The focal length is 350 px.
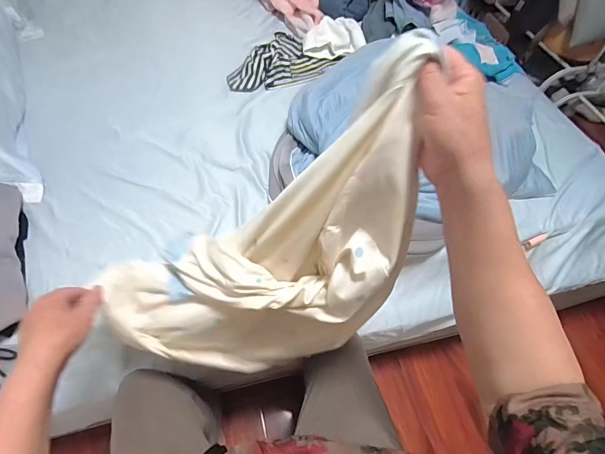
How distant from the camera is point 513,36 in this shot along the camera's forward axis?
2.00m

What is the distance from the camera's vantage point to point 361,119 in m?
0.32

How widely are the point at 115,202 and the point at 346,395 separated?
0.63 m

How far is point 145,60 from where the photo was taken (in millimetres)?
1081

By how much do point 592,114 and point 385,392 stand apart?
1570 millimetres

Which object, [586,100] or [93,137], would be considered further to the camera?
[586,100]

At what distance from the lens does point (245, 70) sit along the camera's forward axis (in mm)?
1005

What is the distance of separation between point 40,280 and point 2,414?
1.369ft

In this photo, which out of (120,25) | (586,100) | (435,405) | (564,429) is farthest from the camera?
(586,100)

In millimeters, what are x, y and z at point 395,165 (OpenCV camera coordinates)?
(87, -57, 322)

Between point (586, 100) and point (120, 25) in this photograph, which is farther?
point (586, 100)

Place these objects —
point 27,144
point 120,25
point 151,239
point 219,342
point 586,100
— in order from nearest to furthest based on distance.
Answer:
point 219,342 → point 151,239 → point 27,144 → point 120,25 → point 586,100

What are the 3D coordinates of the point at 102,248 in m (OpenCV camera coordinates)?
(-0.408, 0.045, 0.702)

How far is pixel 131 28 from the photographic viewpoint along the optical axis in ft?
3.97

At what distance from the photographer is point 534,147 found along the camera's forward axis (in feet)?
2.87

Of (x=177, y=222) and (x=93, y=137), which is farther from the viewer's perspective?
(x=93, y=137)

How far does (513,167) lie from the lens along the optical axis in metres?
0.79

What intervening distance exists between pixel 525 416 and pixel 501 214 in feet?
0.53

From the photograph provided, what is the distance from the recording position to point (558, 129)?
986 millimetres

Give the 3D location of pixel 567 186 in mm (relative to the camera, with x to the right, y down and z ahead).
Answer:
(667, -101, 867)

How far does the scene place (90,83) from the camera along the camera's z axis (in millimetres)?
984

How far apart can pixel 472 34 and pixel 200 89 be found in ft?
2.96

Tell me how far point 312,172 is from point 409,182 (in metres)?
0.10
